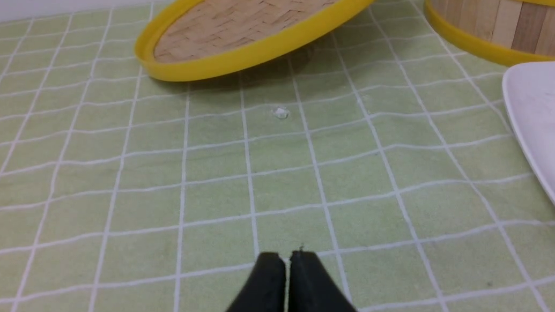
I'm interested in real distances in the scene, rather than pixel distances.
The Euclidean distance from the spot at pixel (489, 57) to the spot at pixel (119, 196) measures 0.326 meters.
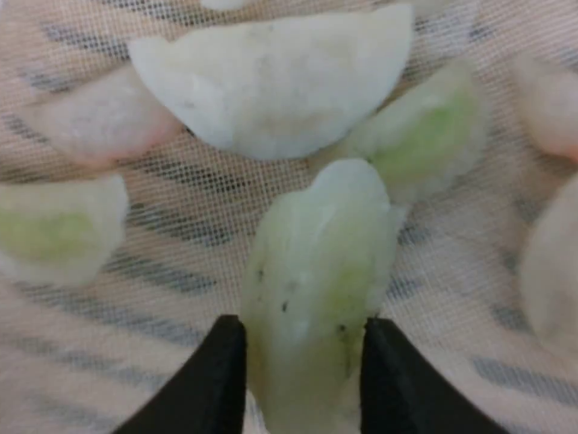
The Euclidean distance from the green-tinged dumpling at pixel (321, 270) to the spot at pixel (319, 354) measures 0.017 meters.
